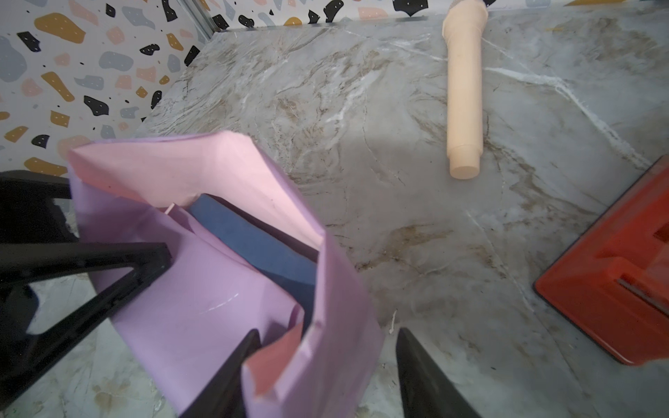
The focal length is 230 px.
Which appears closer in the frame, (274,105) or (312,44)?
(274,105)

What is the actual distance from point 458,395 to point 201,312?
0.109m

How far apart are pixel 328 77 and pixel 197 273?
1.134 feet

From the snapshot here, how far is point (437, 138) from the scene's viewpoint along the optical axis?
26.6 cm

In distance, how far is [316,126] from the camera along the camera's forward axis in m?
0.337

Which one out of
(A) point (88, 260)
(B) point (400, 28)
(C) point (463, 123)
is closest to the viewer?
(A) point (88, 260)

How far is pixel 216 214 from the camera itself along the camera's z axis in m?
0.138

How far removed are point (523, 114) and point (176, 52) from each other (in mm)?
744

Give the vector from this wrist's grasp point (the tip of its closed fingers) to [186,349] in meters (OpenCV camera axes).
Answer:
(-0.064, 0.011, 0.013)

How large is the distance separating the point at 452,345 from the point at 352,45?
16.36 inches

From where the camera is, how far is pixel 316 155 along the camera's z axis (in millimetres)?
313

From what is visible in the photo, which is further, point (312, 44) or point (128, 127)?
point (128, 127)

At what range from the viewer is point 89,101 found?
19.39 inches

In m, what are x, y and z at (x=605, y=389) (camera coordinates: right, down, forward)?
(0.177, 0.110, 0.150)

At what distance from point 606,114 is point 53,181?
44.8cm

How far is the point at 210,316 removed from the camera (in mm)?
111

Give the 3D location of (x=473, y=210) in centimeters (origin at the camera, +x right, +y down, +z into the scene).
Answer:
(13.6, 0.4, 22.1)

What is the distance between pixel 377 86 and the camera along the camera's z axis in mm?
332

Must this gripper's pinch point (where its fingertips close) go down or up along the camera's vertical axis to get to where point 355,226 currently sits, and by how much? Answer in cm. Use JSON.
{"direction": "up", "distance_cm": 3.1}

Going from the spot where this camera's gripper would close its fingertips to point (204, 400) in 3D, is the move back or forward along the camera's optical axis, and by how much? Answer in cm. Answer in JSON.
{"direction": "back", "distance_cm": 3.3}

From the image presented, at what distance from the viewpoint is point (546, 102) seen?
24.4 centimetres

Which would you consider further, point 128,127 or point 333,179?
point 128,127

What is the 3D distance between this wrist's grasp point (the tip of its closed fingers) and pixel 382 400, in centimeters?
13.4

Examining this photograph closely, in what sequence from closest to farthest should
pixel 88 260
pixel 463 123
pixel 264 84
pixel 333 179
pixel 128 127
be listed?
pixel 88 260
pixel 463 123
pixel 333 179
pixel 264 84
pixel 128 127

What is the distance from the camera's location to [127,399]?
251 mm

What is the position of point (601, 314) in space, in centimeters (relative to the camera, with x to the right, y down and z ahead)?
(16.3, 6.0, 14.0)

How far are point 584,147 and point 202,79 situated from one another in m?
0.627
